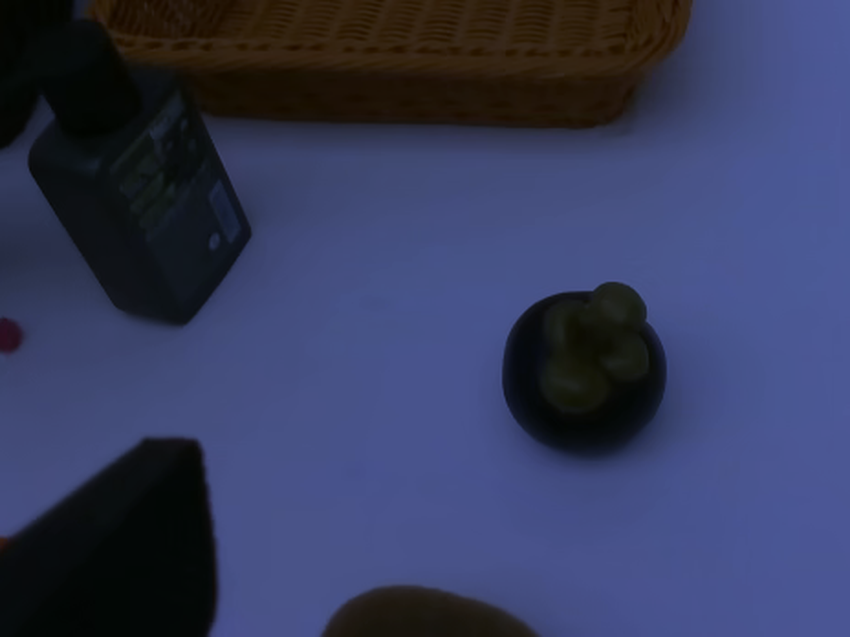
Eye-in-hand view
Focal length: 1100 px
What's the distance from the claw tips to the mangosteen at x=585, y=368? I'd put it at 0.285 metres.
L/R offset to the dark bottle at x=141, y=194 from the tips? Roughly 0.171 metres to the left.
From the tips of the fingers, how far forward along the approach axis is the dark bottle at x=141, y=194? 0.314 metres from the fingertips.
